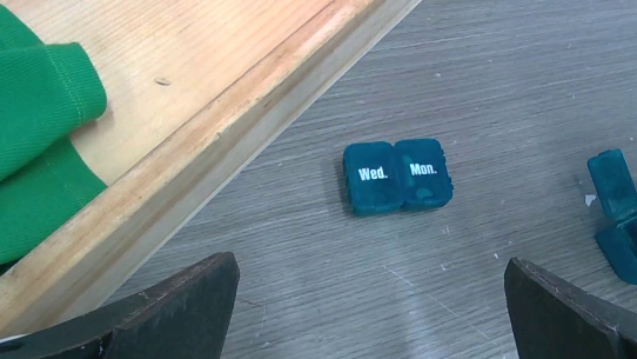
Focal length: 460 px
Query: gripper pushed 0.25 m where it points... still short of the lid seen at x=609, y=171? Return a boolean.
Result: false
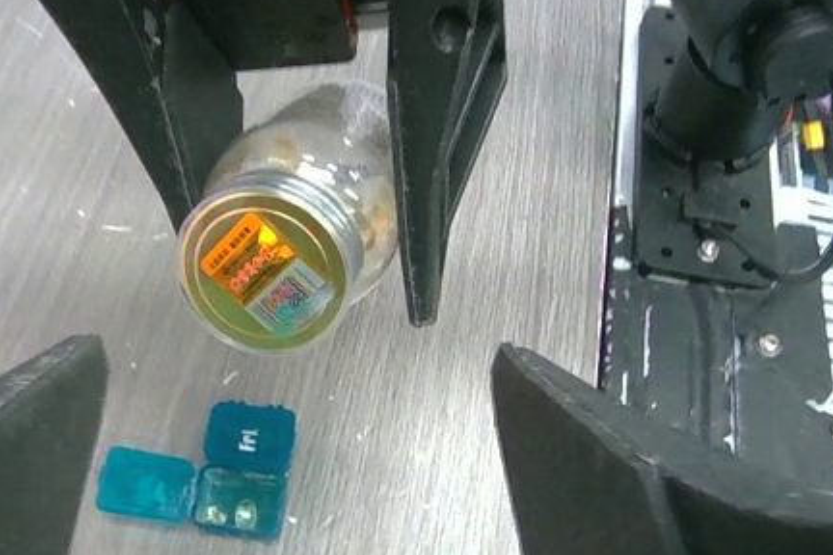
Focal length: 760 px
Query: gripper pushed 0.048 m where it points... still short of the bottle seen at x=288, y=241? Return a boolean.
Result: false
